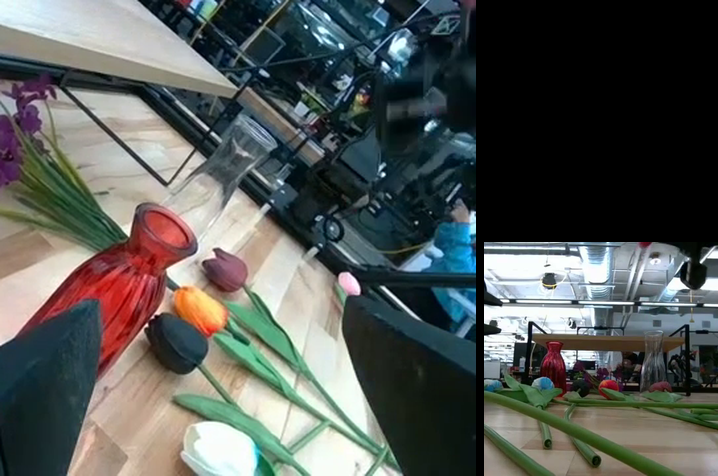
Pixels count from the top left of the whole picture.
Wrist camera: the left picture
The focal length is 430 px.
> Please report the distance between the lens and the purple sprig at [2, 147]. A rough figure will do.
Roughly 32 centimeters.
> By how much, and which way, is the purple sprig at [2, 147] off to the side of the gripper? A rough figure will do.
Something like 15 centimeters to the left.
